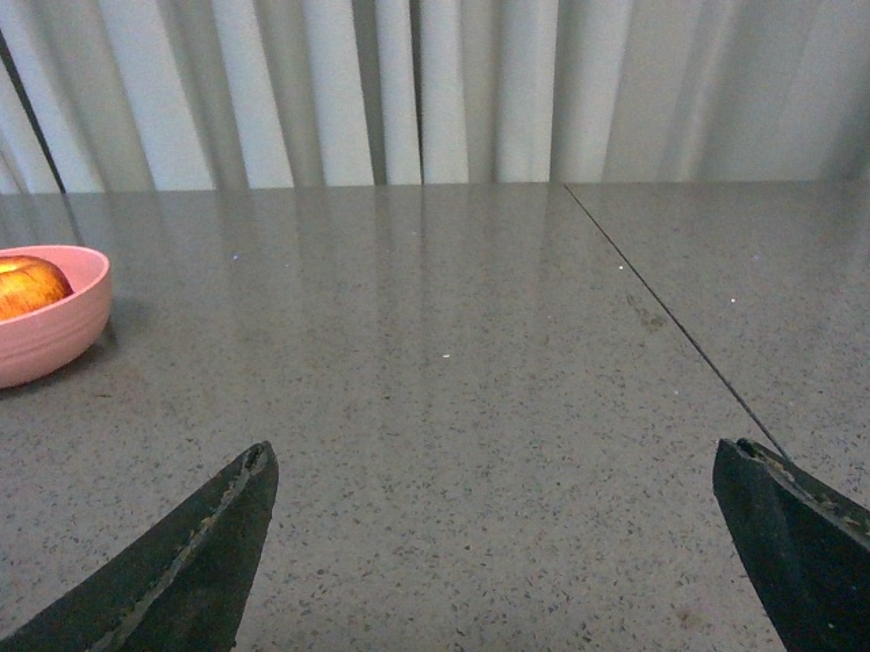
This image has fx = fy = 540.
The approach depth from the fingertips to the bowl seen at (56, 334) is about 19.1 cm.
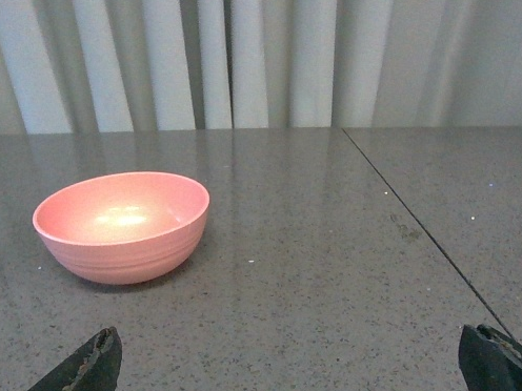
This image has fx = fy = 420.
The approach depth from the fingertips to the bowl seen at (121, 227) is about 27.0 cm.
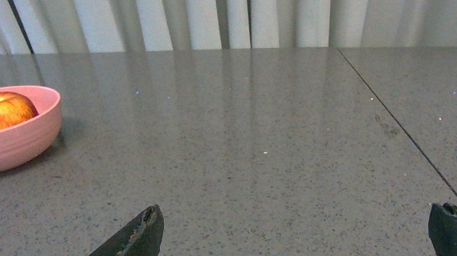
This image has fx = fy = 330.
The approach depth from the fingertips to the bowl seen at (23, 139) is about 18.8 cm.
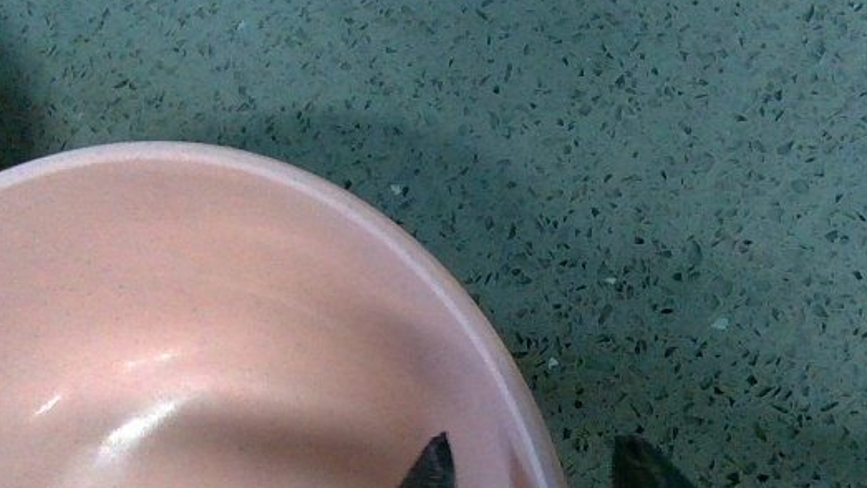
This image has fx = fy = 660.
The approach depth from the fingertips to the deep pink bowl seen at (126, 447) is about 3.1 cm.
